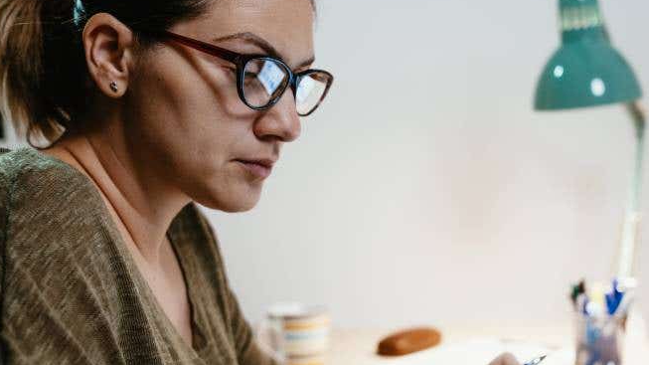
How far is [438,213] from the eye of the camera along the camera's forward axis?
5.96 ft

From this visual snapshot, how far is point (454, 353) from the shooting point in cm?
147

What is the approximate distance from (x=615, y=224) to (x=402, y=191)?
531 mm

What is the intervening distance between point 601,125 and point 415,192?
0.48m

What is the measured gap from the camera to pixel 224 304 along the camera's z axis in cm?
109

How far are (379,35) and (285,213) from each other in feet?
1.50

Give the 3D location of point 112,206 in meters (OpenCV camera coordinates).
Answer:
(-0.22, 0.03, 0.86)

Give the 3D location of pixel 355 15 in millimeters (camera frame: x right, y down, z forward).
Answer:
(73, -376, 1786)

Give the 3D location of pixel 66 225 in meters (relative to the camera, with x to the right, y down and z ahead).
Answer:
(-0.21, 0.04, 0.67)

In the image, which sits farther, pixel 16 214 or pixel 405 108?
pixel 405 108

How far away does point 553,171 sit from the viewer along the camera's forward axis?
5.98 feet

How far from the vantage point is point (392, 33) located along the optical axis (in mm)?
1792

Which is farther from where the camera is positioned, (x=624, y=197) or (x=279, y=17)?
(x=624, y=197)

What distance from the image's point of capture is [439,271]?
1821 mm

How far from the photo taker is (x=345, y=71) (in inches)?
70.3

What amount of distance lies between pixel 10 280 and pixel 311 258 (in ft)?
3.94

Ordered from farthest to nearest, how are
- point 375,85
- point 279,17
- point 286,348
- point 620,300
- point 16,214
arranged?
point 375,85
point 286,348
point 620,300
point 279,17
point 16,214

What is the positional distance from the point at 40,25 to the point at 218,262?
376 millimetres

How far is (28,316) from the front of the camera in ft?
2.00

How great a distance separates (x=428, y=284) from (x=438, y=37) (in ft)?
1.89

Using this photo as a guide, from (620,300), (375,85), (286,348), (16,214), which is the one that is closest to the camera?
(16,214)

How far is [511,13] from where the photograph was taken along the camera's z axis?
5.91 ft

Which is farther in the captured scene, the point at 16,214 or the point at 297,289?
the point at 297,289
